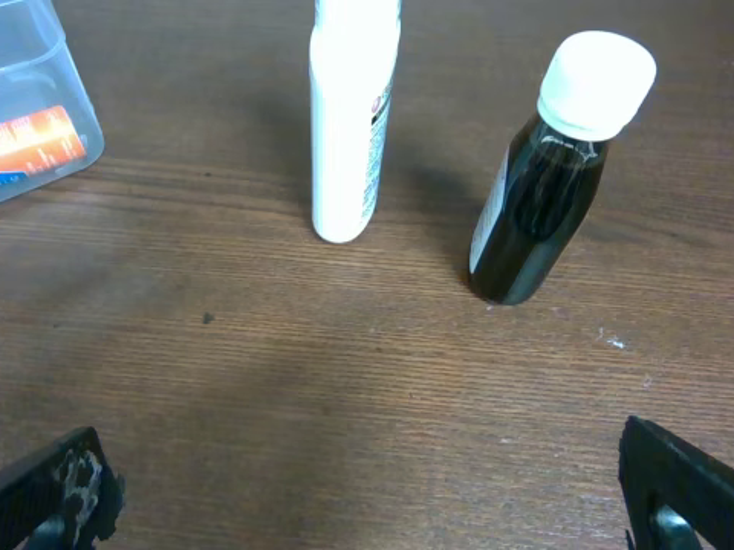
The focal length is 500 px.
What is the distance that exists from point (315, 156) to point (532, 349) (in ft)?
0.42

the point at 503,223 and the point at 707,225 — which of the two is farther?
the point at 707,225

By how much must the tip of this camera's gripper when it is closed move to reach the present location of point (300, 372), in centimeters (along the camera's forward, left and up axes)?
(11.5, 2.3, -0.7)

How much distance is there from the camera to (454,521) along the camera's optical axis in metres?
0.18

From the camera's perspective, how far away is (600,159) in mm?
171

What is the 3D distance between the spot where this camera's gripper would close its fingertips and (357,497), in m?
0.10

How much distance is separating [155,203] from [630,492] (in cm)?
24.3

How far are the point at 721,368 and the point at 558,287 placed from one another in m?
0.07

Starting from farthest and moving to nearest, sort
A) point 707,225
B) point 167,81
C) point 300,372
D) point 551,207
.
1. point 167,81
2. point 707,225
3. point 300,372
4. point 551,207

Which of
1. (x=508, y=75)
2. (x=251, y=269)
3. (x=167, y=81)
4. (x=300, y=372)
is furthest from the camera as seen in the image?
(x=508, y=75)

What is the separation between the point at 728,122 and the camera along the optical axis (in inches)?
12.80

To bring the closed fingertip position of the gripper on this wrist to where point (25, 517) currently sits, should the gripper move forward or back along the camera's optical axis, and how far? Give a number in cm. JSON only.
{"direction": "back", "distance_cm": 2.7}

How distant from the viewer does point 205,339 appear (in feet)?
0.70

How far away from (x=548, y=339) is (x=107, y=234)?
21.8cm

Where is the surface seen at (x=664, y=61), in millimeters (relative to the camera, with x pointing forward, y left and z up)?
(361, -212, 152)

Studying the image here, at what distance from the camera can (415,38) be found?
1.172 feet

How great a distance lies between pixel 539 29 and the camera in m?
0.38

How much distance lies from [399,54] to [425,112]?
0.209 feet

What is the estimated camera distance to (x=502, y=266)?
212 millimetres

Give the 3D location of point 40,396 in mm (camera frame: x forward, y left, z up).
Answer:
(195, 133, -50)

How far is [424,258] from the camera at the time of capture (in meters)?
0.25

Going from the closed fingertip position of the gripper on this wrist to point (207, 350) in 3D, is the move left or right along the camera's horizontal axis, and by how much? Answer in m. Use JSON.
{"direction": "left", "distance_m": 0.064}

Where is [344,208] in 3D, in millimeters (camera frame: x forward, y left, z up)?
(227, 10, 30)

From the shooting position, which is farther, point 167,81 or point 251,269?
point 167,81

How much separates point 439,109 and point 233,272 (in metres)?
0.17

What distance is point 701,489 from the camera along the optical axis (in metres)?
0.07

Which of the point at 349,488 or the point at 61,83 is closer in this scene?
the point at 349,488
